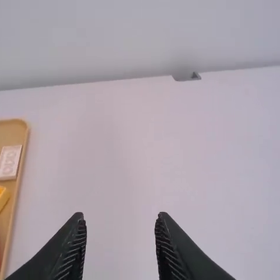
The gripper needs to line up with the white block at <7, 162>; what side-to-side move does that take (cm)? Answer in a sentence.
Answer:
The lateral offset of the white block at <7, 162> from the gripper fingertips is 17.8 cm left.
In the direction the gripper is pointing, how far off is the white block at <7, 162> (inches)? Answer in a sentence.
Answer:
The fingertips would draw even with the white block at <7, 162> after a forward move of 9.5 in.
